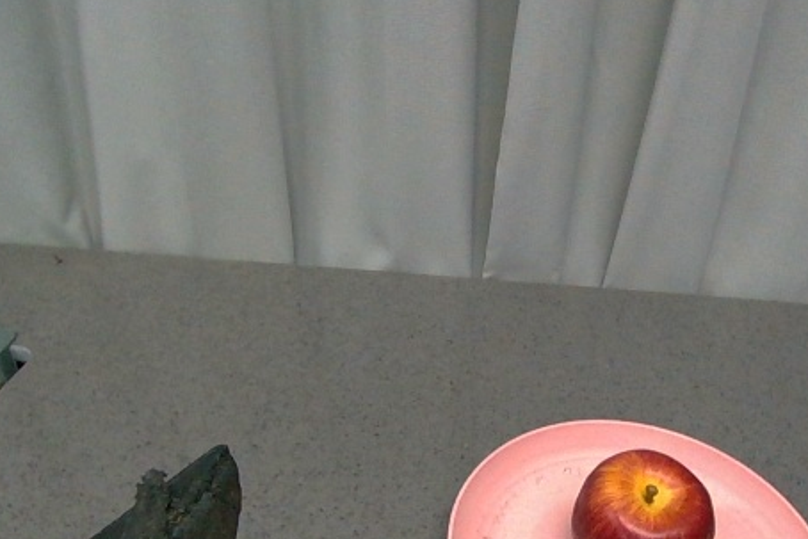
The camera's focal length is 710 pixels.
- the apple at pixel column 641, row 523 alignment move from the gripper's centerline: Right: 8.5 cm and down: 20.6 cm.
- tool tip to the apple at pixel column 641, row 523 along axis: 20.1 cm.
